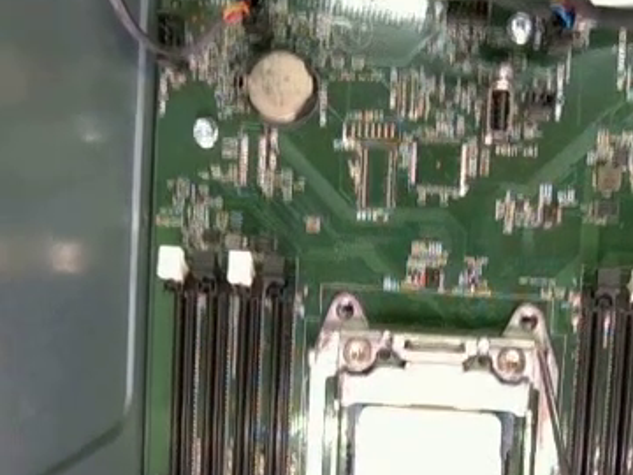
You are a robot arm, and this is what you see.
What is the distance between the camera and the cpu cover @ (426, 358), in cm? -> About 21 centimeters
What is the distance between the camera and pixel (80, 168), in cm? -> About 19 centimeters
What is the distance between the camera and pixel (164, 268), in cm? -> About 21 centimeters
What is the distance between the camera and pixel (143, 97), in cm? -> About 22 centimeters
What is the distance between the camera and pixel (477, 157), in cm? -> About 21 centimeters
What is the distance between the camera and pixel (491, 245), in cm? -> About 21 centimeters
